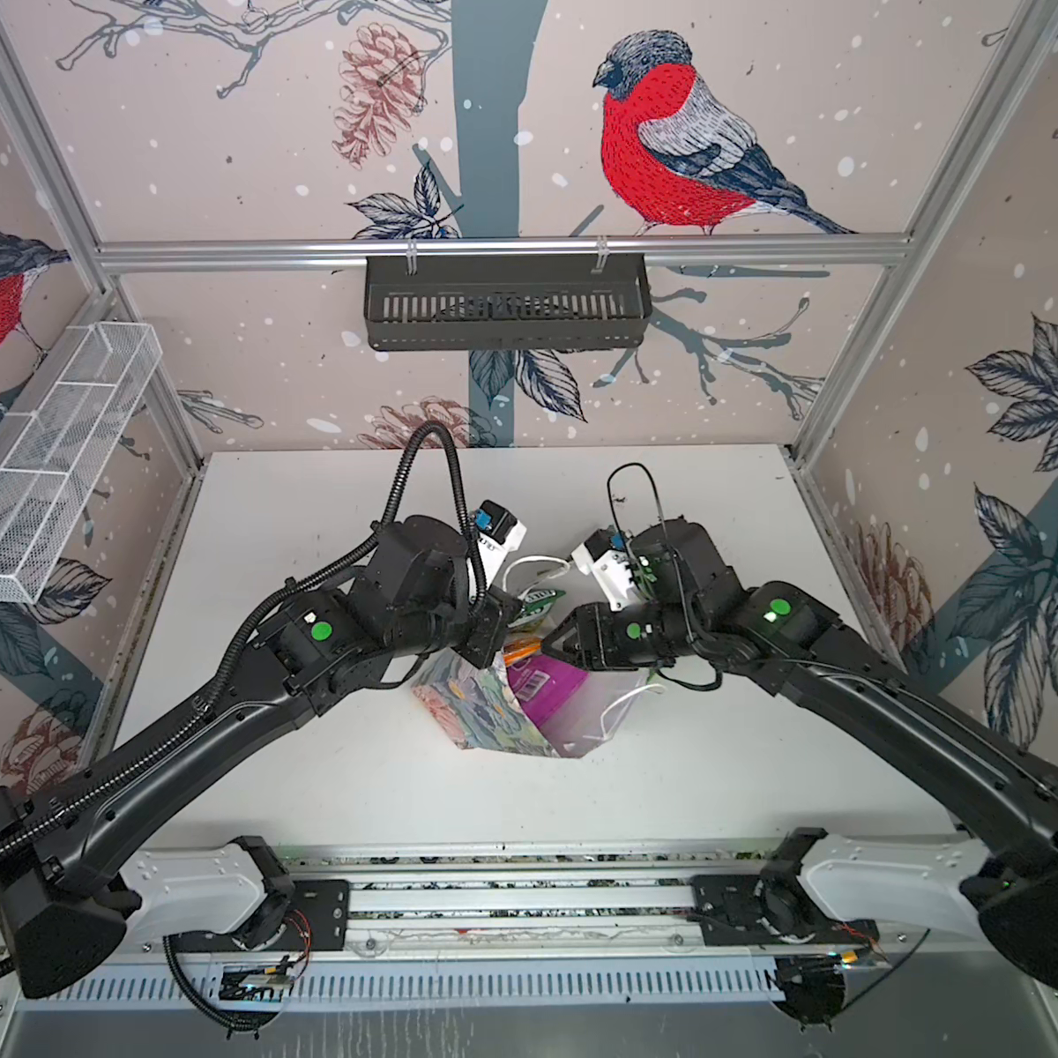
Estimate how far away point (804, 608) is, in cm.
52.5
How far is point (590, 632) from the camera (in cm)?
63.4
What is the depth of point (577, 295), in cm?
96.2
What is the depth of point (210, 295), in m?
1.016
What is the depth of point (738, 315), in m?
1.060
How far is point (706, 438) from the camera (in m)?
1.248
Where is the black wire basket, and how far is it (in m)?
(428, 308), 0.952 m
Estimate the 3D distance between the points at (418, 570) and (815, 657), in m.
0.313
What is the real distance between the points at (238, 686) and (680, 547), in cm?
37.1
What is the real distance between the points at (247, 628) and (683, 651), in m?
0.391
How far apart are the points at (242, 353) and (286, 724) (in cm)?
81.6
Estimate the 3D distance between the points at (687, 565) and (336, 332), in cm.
75.1
